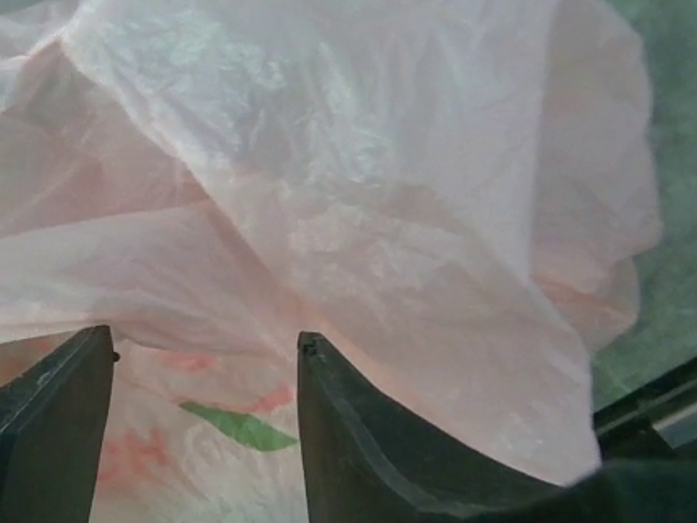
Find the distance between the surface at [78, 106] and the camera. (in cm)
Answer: approximately 16.9cm
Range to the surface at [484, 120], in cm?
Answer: approximately 15.7cm
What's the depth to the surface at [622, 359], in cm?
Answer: approximately 25.4cm
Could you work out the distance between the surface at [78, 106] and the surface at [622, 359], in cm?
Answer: approximately 19.2cm
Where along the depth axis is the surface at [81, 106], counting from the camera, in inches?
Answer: approximately 6.6in
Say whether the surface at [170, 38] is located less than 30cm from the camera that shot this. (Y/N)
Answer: Y
